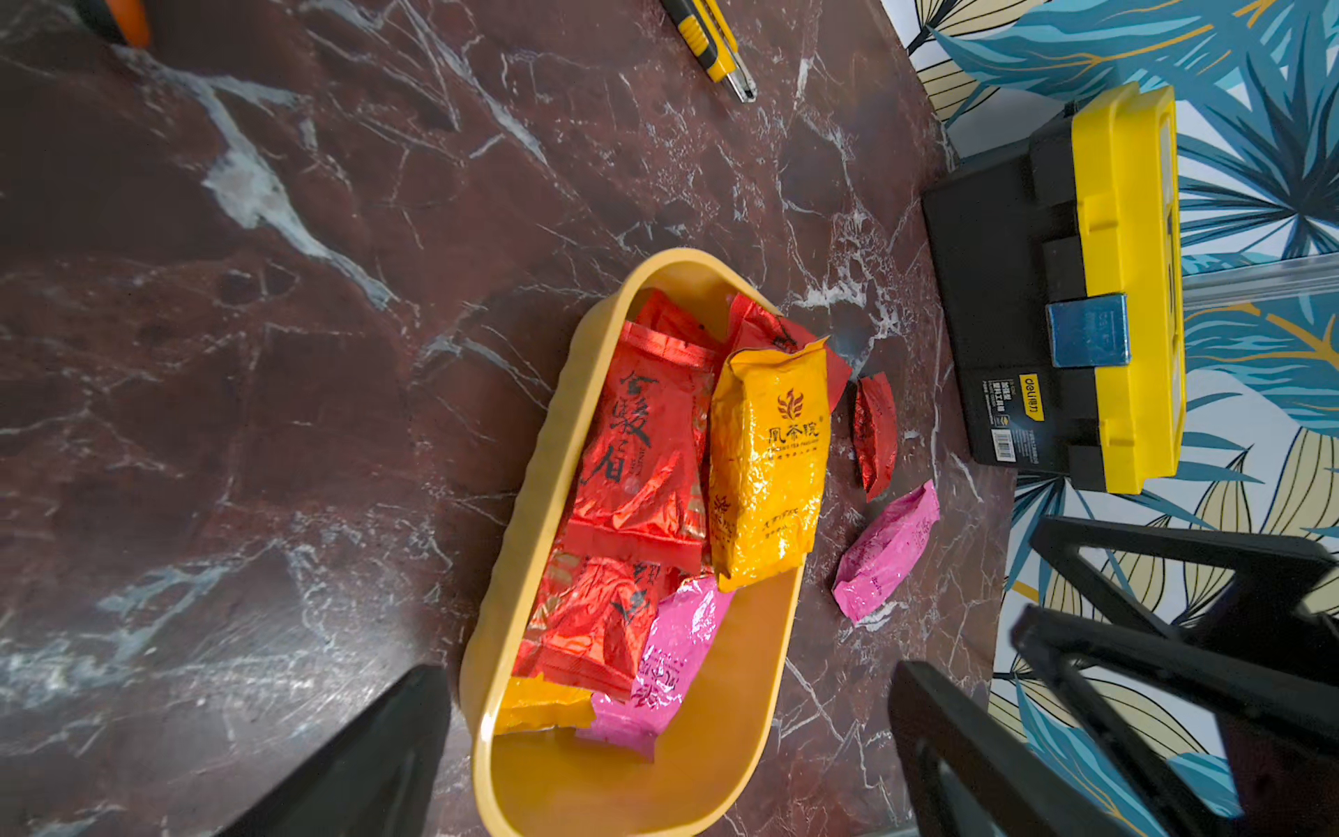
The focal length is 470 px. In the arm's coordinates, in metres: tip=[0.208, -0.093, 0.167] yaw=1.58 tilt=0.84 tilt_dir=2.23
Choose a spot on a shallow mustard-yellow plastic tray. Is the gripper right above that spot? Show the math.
Shallow mustard-yellow plastic tray: at (555, 782)
Where the gripper would land: (439, 538)
Offset right in the picture ≈ 0.037 m
Offset up in the picture ≈ -0.101 m
Picture right, in the arm's axes = (cos(yaw), sin(yaw)) = (cos(1.58), sin(1.58)) = (-0.009, 1.000)
Picture up, in the arm's axes = (-sin(yaw), cos(yaw)) = (-1.000, -0.009)
Move = offset right * picture right + offset up * picture up = 0.037 * (-0.009, 1.000) + (-0.101) * (-1.000, -0.009) = (0.101, 0.038) m
New position = tip + move = (0.208, -0.093) + (0.101, 0.038) = (0.309, -0.055) m
Length of the move = sqrt(0.101^2 + 0.038^2) = 0.108 m
Lined up (within 0.02 m)? 0.108 >= 0.02, so no
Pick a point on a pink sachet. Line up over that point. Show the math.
Pink sachet: at (886, 550)
Where the gripper would land: (439, 538)
Offset right in the picture ≈ 0.346 m
Offset up in the picture ≈ -0.058 m
Picture right, in the arm's axes = (cos(yaw), sin(yaw)) = (cos(1.58), sin(1.58)) = (-0.009, 1.000)
Picture up, in the arm's axes = (-sin(yaw), cos(yaw)) = (-1.000, -0.009)
Move = offset right * picture right + offset up * picture up = 0.346 * (-0.009, 1.000) + (-0.058) * (-1.000, -0.009) = (0.055, 0.347) m
New position = tip + move = (0.208, -0.093) + (0.055, 0.347) = (0.263, 0.254) m
Length of the move = sqrt(0.055^2 + 0.347^2) = 0.351 m
Lined up already (within 0.02 m)? 0.351 >= 0.02, so no
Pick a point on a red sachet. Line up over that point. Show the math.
Red sachet: at (876, 411)
Where the gripper would land: (439, 538)
Offset right in the picture ≈ 0.343 m
Offset up in the picture ≈ 0.055 m
Picture right, in the arm's axes = (cos(yaw), sin(yaw)) = (cos(1.58), sin(1.58)) = (-0.009, 1.000)
Picture up, in the arm's axes = (-sin(yaw), cos(yaw)) = (-1.000, -0.009)
Move = offset right * picture right + offset up * picture up = 0.343 * (-0.009, 1.000) + 0.055 * (-1.000, -0.009) = (-0.058, 0.343) m
New position = tip + move = (0.208, -0.093) + (-0.058, 0.343) = (0.150, 0.250) m
Length of the move = sqrt((-0.058)^2 + 0.343^2) = 0.348 m
Lined up already (within 0.02 m)? 0.348 >= 0.02, so no
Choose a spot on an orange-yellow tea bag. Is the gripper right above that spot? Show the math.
Orange-yellow tea bag: at (769, 399)
Where the gripper would land: (439, 538)
Offset right in the picture ≈ 0.105 m
Offset up in the picture ≈ 0.057 m
Picture right, in the arm's axes = (cos(yaw), sin(yaw)) = (cos(1.58), sin(1.58)) = (-0.009, 1.000)
Picture up, in the arm's axes = (-sin(yaw), cos(yaw)) = (-1.000, -0.009)
Move = offset right * picture right + offset up * picture up = 0.105 * (-0.009, 1.000) + 0.057 * (-1.000, -0.009) = (-0.058, 0.104) m
New position = tip + move = (0.208, -0.093) + (-0.058, 0.104) = (0.150, 0.011) m
Length of the move = sqrt((-0.058)^2 + 0.104^2) = 0.119 m
Lined up (within 0.02 m)? 0.119 >= 0.02, so no
